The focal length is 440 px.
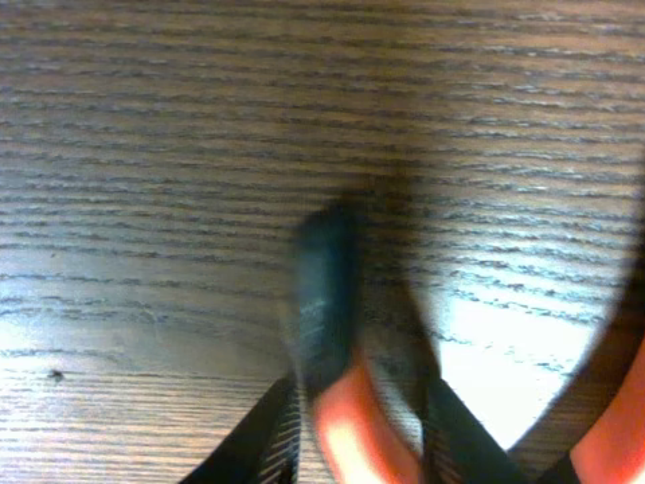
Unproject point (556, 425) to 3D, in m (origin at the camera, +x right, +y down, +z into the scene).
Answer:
(0.054, 0.042, 0.096)

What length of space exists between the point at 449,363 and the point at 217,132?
0.218 feet

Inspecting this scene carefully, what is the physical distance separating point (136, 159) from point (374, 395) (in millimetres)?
68

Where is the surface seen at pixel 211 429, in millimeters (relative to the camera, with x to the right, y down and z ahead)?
(-26, 44, 104)

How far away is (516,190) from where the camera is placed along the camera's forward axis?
0.078 meters

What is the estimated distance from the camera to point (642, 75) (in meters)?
0.069

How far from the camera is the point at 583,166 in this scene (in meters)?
0.075

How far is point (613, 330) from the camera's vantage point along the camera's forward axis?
86 millimetres

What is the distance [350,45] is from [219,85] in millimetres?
23

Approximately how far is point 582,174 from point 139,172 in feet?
0.268

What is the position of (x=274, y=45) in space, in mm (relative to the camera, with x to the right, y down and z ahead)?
(-8, -33, 73)

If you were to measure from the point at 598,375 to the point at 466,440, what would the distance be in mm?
47

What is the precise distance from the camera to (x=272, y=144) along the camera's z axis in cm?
7.9

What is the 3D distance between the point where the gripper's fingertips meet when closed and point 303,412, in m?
0.014

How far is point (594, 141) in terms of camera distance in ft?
0.243

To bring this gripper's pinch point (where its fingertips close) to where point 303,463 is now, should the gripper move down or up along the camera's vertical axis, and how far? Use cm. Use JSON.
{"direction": "down", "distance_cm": 1.9}

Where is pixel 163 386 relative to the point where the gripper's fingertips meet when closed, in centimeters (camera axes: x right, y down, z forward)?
(-4.3, -0.2, 0.6)

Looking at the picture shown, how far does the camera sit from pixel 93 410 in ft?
0.343

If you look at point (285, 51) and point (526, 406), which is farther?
point (526, 406)

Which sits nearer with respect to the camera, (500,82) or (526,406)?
(500,82)

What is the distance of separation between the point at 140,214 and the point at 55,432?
0.061 metres

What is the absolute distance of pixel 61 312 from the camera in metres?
0.095

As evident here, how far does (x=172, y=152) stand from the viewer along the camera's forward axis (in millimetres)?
82

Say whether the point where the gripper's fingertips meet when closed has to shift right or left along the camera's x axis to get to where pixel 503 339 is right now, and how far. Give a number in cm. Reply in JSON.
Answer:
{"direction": "right", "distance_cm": 3.0}
